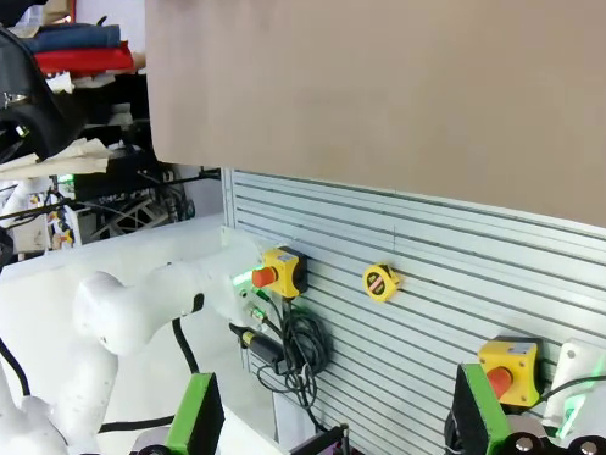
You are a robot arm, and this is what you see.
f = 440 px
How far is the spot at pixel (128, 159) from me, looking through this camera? Roughly 2738 mm.
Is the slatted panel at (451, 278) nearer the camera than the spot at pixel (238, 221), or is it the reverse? That's the slatted panel at (451, 278).
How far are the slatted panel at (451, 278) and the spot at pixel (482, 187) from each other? Close to 242 mm.
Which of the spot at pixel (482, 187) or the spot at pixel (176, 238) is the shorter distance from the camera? It's the spot at pixel (482, 187).
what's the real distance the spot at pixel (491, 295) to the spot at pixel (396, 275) About 171 mm apart.
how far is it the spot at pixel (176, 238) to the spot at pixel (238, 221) Close to 1108 mm.
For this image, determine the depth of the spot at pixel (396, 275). About 694 mm from the camera.
